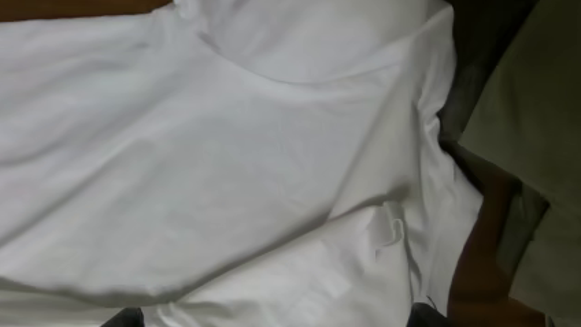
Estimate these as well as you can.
Input: 15 centimetres — is the point at x=448, y=316 closer than that to the camera? Write 1 for yes and 0 for no.
Output: 0
Input: What distance separates the white cloth @ x=181, y=168 from the camera?
Output: Approximately 32.4 centimetres.
Input: what's the real distance the white cloth @ x=181, y=168 to the point at x=374, y=95
Output: Approximately 14.9 centimetres.
Input: Taking depth into account, what's the distance between the point at x=347, y=48 and the point at x=448, y=316?
Output: Approximately 20.1 centimetres.
Input: depth of the point at x=296, y=36
Output: Approximately 31.3 centimetres.
